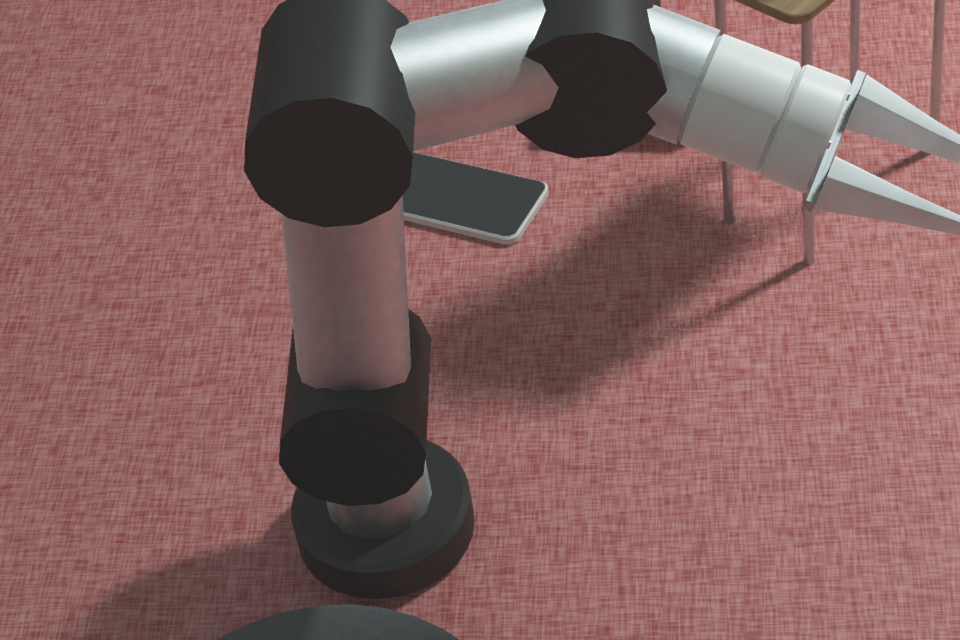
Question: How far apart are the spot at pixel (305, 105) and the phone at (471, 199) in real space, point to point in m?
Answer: 0.5

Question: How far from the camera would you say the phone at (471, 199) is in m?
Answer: 1.6

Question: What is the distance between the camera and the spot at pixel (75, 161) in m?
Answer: 1.7

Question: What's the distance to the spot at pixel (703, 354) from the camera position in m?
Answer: 1.5

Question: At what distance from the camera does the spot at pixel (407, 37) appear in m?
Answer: 1.2

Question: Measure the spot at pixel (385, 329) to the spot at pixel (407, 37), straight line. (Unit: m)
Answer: 0.2

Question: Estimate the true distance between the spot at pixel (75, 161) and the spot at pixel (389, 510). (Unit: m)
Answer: 0.5

